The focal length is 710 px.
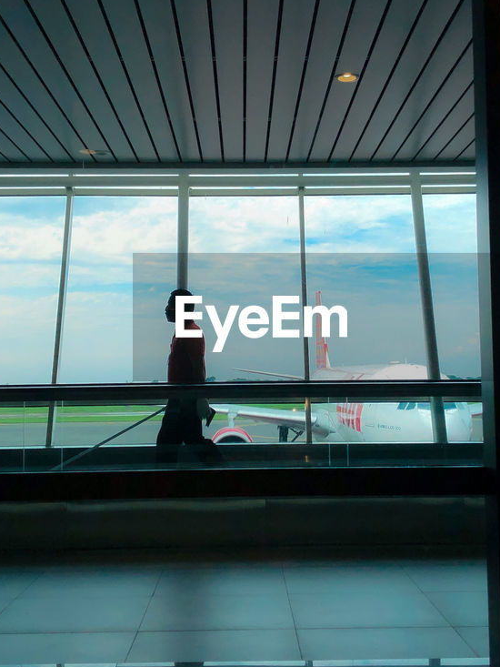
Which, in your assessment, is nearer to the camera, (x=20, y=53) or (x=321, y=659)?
(x=321, y=659)

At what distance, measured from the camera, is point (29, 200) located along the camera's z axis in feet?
25.5

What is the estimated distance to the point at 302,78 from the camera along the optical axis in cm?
513

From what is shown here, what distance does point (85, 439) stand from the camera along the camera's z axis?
4.19 meters

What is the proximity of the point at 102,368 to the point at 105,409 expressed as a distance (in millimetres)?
3014

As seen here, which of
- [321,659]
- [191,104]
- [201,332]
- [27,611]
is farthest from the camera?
[201,332]

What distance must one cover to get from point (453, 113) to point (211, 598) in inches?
168

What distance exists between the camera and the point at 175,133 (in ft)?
20.9

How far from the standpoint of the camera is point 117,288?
7.91 meters

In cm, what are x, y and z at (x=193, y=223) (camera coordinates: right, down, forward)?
(-63, -123, 793)

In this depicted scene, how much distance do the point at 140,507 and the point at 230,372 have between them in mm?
3347

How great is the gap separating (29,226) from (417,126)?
4.27 m

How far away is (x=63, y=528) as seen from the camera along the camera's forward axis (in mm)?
4697

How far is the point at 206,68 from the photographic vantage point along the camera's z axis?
4.94 m

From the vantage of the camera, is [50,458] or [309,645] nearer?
[309,645]

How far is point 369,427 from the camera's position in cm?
447

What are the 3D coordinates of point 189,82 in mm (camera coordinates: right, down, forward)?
(-444, -1848, 5205)

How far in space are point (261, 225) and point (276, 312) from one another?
3.30ft

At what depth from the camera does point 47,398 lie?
16.3ft

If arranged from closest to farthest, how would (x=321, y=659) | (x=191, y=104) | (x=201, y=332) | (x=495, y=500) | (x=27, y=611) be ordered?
(x=495, y=500) < (x=321, y=659) < (x=27, y=611) < (x=191, y=104) < (x=201, y=332)

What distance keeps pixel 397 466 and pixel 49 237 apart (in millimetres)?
5871

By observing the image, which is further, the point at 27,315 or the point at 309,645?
the point at 27,315

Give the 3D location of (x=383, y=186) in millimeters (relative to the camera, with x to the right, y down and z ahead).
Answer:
(1467, -1622, 7764)
